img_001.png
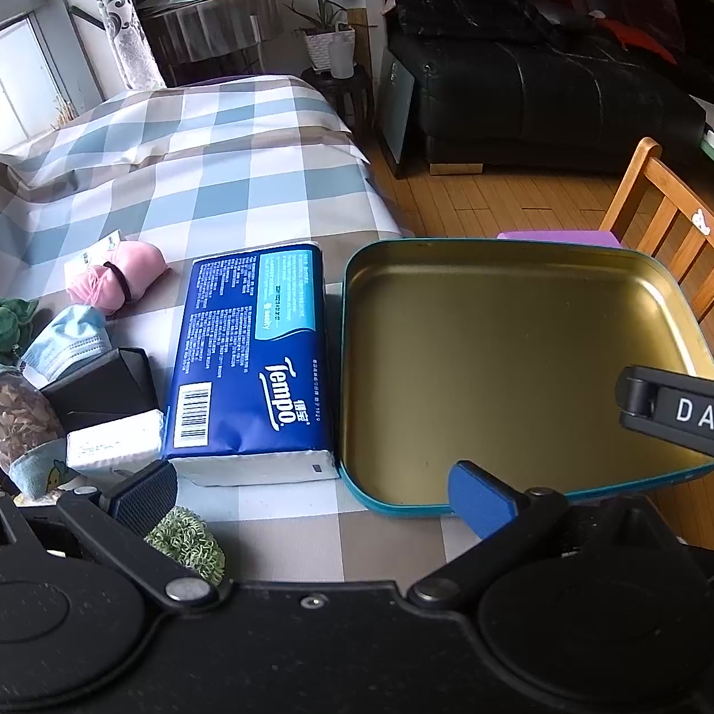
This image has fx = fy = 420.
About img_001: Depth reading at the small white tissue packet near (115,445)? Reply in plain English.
Looks like 23.0 cm.
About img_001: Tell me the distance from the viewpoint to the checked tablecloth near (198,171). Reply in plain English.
Around 45.6 cm.
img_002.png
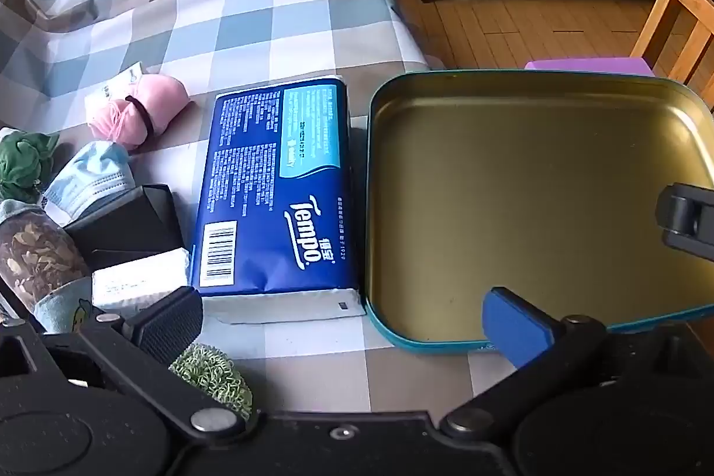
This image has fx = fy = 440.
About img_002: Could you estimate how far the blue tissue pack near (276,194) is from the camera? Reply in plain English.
Roughly 24.5 cm from the viewpoint.
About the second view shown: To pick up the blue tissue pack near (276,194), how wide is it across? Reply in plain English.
Something like 9.0 cm.
